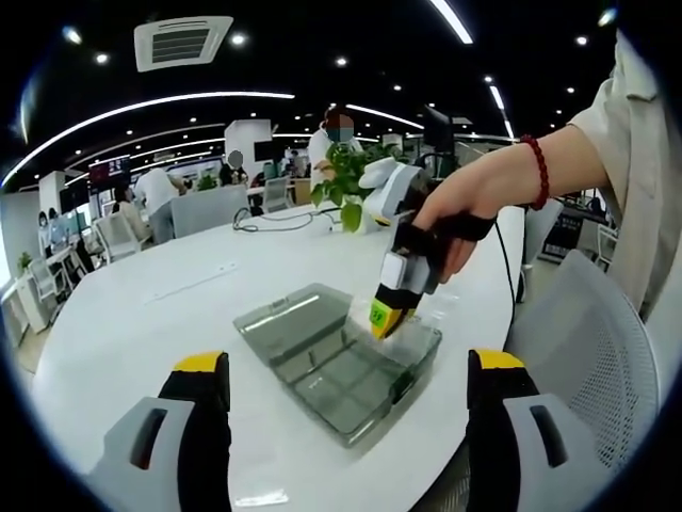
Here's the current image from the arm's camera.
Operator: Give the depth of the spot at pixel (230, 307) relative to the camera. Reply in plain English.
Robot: Maybe 0.37 m.
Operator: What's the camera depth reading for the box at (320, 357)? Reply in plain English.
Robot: The box at (320, 357) sits about 0.26 m away.
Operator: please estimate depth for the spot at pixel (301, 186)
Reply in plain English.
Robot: About 4.32 m from the camera.
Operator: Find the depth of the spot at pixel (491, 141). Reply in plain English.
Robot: About 4.46 m.
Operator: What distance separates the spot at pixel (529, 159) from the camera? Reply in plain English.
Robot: Close to 0.13 m.
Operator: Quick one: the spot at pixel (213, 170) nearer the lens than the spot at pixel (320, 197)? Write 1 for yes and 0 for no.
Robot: 0
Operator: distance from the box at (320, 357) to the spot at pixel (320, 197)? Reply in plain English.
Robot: Roughly 0.55 m in a straight line.
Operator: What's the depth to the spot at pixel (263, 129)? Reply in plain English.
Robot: That's 4.90 m.
